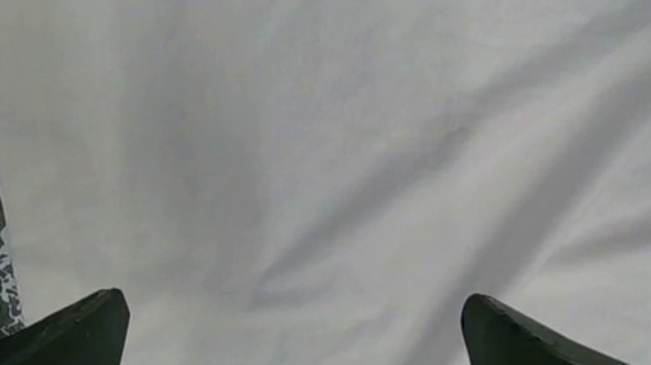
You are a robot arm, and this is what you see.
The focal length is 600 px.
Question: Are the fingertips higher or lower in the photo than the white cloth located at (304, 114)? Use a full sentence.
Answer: The fingertips are lower in the photo.

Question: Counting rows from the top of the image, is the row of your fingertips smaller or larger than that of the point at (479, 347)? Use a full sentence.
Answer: The row number is smaller for the fingertips.

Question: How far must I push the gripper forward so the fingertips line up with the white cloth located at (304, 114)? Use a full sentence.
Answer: The fingertips would draw level with the white cloth located at (304, 114) after a forward move of 137mm.

